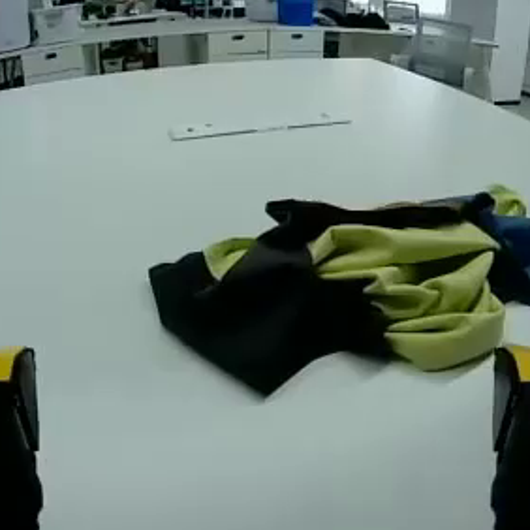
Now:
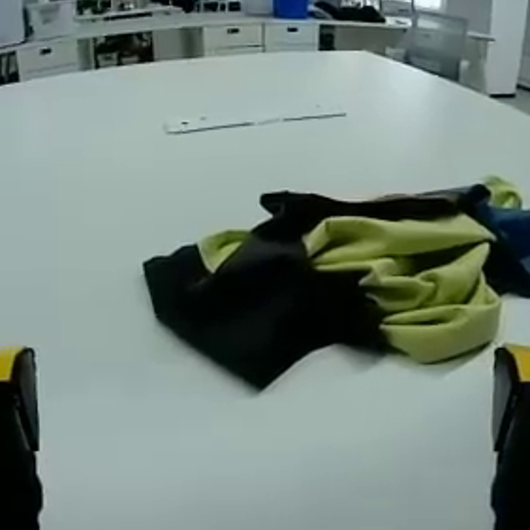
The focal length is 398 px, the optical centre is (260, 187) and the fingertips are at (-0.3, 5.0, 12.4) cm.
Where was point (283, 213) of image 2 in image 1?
[289, 221]
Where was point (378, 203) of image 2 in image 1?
[383, 212]
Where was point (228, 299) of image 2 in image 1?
[234, 307]
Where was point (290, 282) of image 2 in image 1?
[295, 290]
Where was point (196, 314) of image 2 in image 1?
[202, 322]
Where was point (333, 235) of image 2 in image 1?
[338, 243]
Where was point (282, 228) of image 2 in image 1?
[288, 236]
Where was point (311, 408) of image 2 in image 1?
[316, 417]
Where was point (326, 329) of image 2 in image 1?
[330, 337]
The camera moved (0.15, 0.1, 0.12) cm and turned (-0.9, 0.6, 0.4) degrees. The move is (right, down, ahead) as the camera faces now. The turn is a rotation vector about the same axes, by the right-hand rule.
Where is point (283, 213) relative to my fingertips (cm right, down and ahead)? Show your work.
In image 1: (289, 221)
Lens distortion: small
With the camera's turn undone = (289, 221) rotated by (0.9, -0.6, -0.4) degrees = (285, 215)
Parallax in x = 285 − 283 = 2 px, too small to triangulate
Depth by eye ≈ 27.8 cm
Right of the camera = (x − centre x) × depth / focal length = (283 − 260) × 27.8 / 398 = 1.6 cm
Down from the camera = (y − centre y) × depth / focal length = (213 − 187) × 27.8 / 398 = 1.8 cm
From the fingertips = (right, down, depth) − fingertips = (1.6, 1.8, 27.8) − (-0.3, 5.0, 12.4) = (1.9, -3.2, 15.4) cm
Would closing now pinch that exact spot? no
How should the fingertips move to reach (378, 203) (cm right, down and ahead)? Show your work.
In image 1: (383, 212)
Lens distortion: small
With the camera's turn undone = (383, 212) rotated by (0.9, -0.6, -0.4) degrees = (378, 205)
Parallax in y = 205 − 203 = 2 px, too small to triangulate
Depth by eye ≈ 29.7 cm
Right of the camera ≈ 9.1 cm
Down from the camera ≈ 1.2 cm
From the fingertips = (right, down, depth) − fingertips = (9.1, 1.2, 29.7) − (-0.3, 5.0, 12.4) = (9.4, -3.8, 17.3) cm
Would closing now pinch that exact spot? no
